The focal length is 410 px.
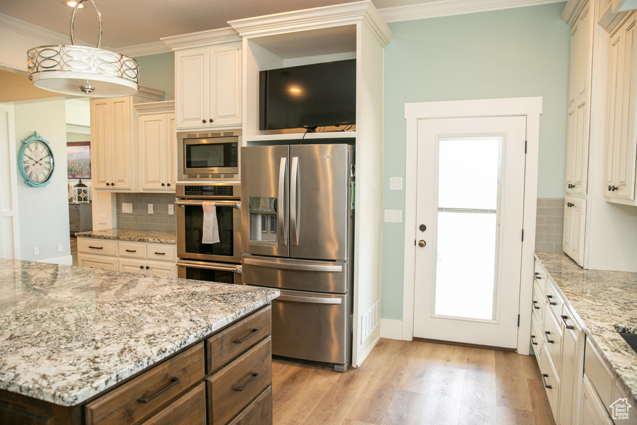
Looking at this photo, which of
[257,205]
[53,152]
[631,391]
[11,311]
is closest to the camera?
[631,391]

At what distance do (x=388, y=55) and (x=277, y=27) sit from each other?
1028 mm

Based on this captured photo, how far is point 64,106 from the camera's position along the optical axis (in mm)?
6461

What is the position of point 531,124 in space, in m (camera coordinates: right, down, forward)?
(1.70, -0.71, 3.27)

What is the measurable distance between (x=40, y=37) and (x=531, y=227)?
4.95 m

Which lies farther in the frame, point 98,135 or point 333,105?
point 98,135

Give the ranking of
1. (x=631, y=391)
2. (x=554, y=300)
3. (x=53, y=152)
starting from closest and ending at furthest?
(x=631, y=391) < (x=554, y=300) < (x=53, y=152)

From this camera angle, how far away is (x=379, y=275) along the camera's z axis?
3.67 metres

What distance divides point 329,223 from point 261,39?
64.1 inches

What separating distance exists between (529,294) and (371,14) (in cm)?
254

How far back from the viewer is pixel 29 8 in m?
3.54

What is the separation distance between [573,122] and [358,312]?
2.11 metres

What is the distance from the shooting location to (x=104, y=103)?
433 cm

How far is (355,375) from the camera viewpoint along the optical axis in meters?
3.03

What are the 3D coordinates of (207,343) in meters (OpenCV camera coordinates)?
(-0.40, 0.47, 1.47)

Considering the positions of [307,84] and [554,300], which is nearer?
[554,300]

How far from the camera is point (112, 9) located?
3553 mm

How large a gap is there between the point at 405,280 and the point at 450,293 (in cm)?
39

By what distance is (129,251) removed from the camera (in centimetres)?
409

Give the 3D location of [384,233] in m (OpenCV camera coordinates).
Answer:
(0.59, 0.19, 3.71)

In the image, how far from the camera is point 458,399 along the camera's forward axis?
2.66 m

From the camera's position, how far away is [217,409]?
5.00 ft

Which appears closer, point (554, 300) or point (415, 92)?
point (554, 300)
